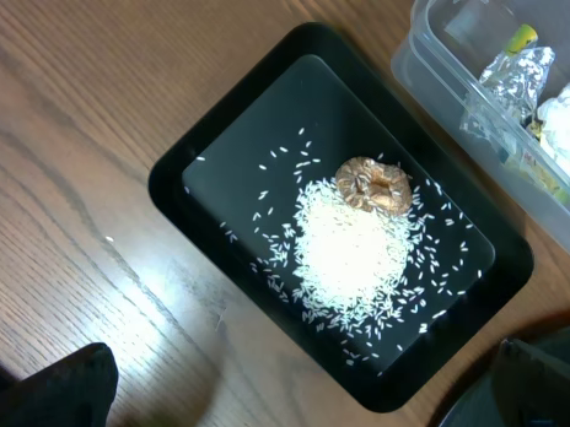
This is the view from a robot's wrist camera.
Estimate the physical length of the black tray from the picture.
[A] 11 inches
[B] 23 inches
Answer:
A
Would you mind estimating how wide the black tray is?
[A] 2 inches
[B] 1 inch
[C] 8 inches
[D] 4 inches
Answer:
C
